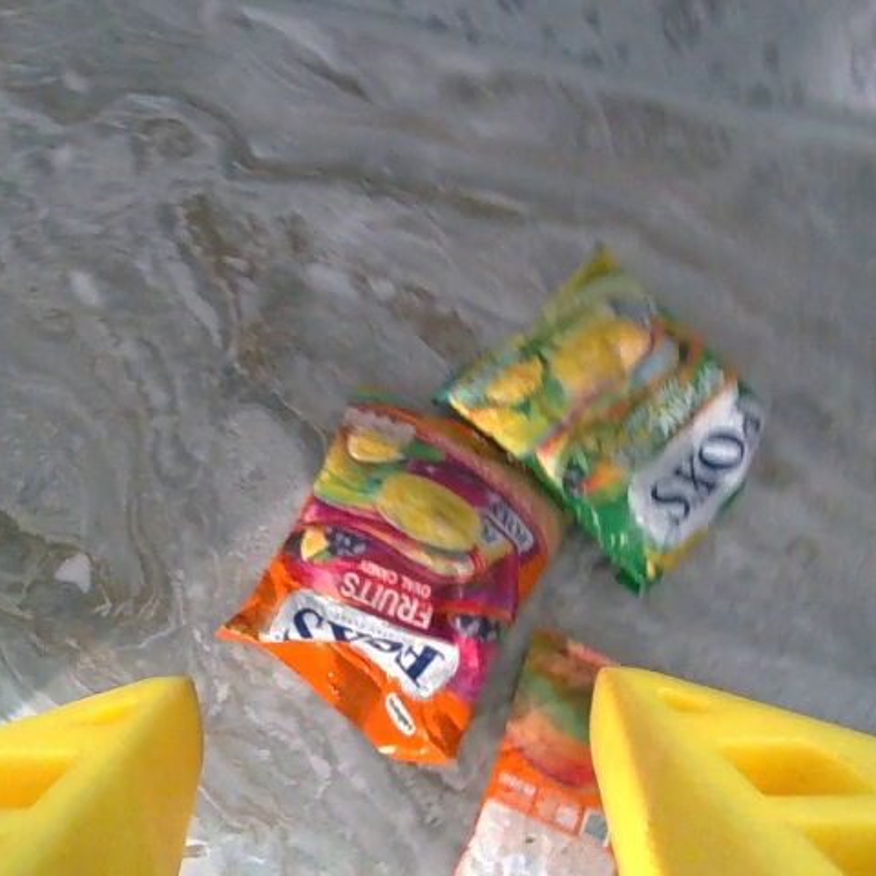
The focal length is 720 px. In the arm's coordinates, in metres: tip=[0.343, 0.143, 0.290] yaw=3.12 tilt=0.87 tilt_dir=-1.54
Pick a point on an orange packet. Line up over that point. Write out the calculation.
Orange packet: at (542, 820)
Where the gripper would land: (428, 744)
Error right in the picture: about 0.048 m
Error up in the picture: about -0.031 m
Picture right, in the arm's axes = (cos(yaw), sin(yaw)) = (cos(3.12), sin(3.12)) = (-1.000, 0.022)
Picture up, in the arm's axes = (-sin(yaw), cos(yaw)) = (-0.022, -1.000)
Move = error right * picture right + error up * picture up = 0.048 * (-1.000, 0.022) + (-0.031) * (-0.022, -1.000) = (-0.047, 0.032) m
New position = tip + move = (0.343, 0.143) + (-0.047, 0.032) = (0.296, 0.175) m
Length of the move = sqrt((-0.047)^2 + 0.032^2) = 0.057 m
Lined up already (within 0.02 m)? 0.057 >= 0.02, so no
